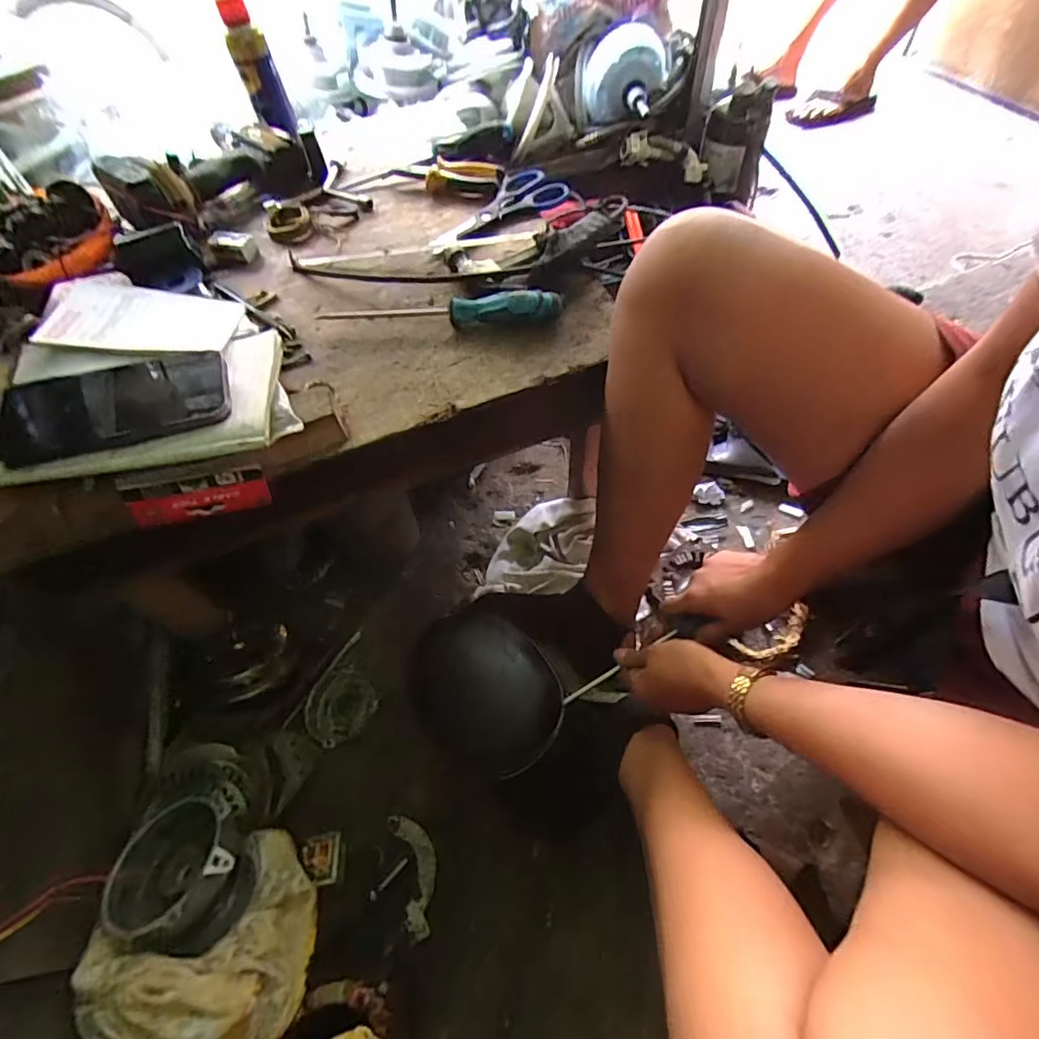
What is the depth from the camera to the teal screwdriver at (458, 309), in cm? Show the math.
Edge pixels: (318, 317), (564, 306)
Actual size parallel to the image plane ≈ 24.7 cm
Apparent size = √((564 − 318)² + (317 − 306)²) = 246 px
Focal length ≈ 520 px
Distance from the camera = focal length × actual size ÷ apparent size = 520 × 24.7 ÷ 246 = 52.2 cm
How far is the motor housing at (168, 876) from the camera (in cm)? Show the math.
Edge pixels: (186, 796), (186, 957)
Actual size parallel to the image plane ≈ 14.1 cm
Apparent size = 957 − 796 = 161 px
Distance from the camera = focal length × actual size ÷ apparent size = 520 × 14.1 ÷ 161 = 45.5 cm
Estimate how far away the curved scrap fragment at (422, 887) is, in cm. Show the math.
Edge pixels: (406, 816), (425, 940)
Actual size parallel to the image plane ≈ 13.4 cm
Apparent size = √((425 − 406)² + (940 − 816)²) = 125 px
Distance from the camera = focal length × actual size ÷ apparent size = 520 × 13.4 ÷ 125 = 55.7 cm
